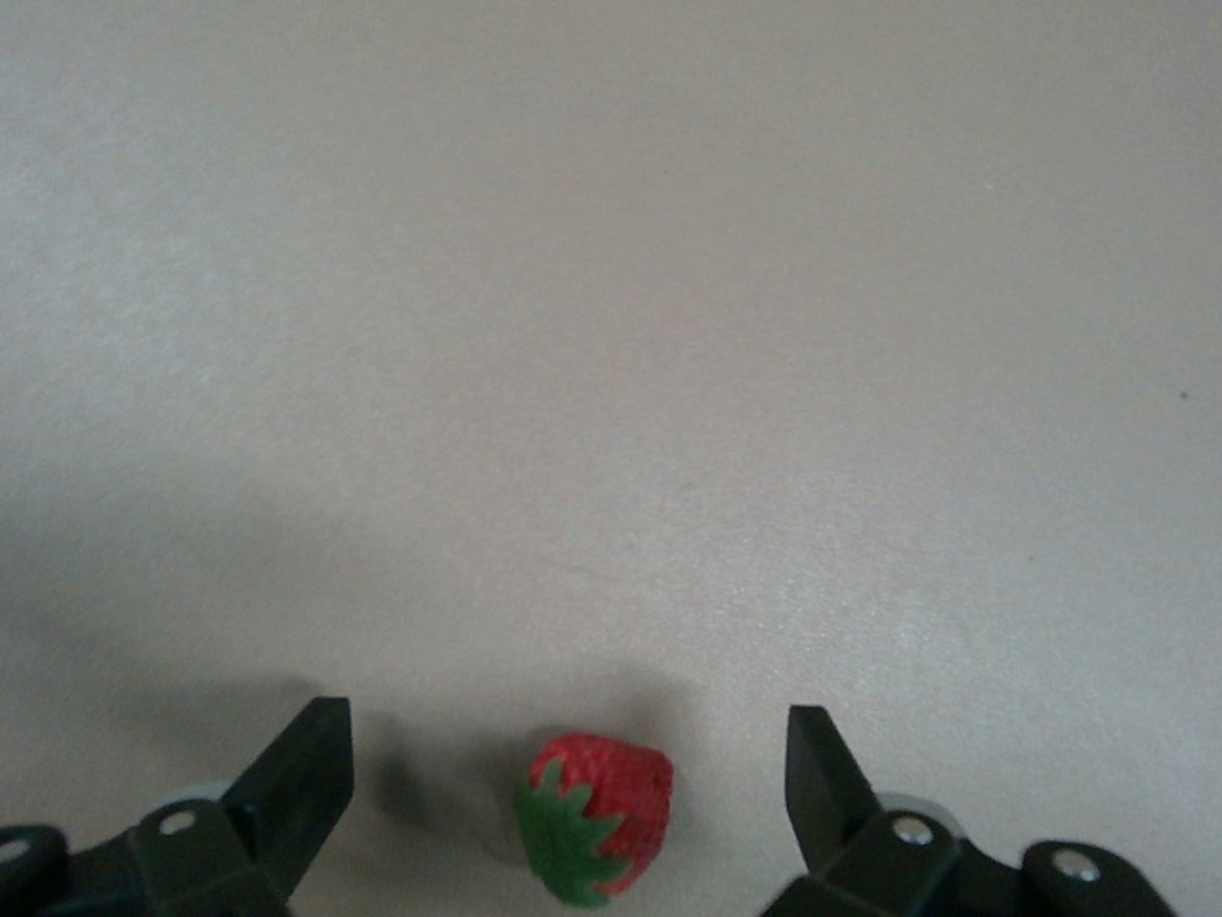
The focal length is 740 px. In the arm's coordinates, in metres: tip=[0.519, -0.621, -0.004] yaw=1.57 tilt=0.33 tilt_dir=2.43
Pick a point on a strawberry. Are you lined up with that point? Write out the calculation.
Strawberry: pixel (592, 807)
Spot straight below the gripper: (570, 746)
Error right in the picture ≈ 0.002 m
Error up in the picture ≈ -0.007 m
Picture right, in the arm's axes = (cos(yaw), sin(yaw)) = (cos(1.57), sin(1.57)) = (0.001, 1.000)
Picture up, in the arm's axes = (-sin(yaw), cos(yaw)) = (-1.000, 0.001)
Move = error right · picture right + error up · picture up = 0.002 · (0.001, 1.000) + (-0.007) · (-1.000, 0.001) = (0.007, 0.002) m
Target = tip + move = (0.519, -0.621) + (0.007, 0.002) = (0.526, -0.619) m
Length of the move = √(0.007² + 0.002²) = 0.007 m
Lined up (within 0.02 m)? 0.007 < 0.02, so yes
